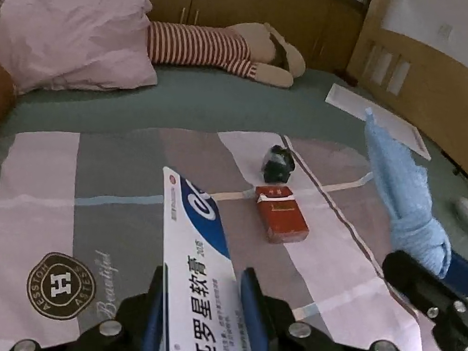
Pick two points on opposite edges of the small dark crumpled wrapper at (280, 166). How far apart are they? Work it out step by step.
Real size: about 5.0 cm
Opposite edges: (265, 162), (293, 170)
Size in the image = sqrt((293 - 265)^2 + (170 - 162)^2) = 29 px
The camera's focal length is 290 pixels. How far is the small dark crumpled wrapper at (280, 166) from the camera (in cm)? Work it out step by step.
Depth = focal length * real size / size in the image = 290 * 5.0 / 29 = 50.0 cm
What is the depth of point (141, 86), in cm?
70.3
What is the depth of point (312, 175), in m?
0.540
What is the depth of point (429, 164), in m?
0.824
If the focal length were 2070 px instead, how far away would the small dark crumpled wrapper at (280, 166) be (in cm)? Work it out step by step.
Depth = focal length * real size / size in the image = 2070 * 5.0 / 29 = 356.9 cm
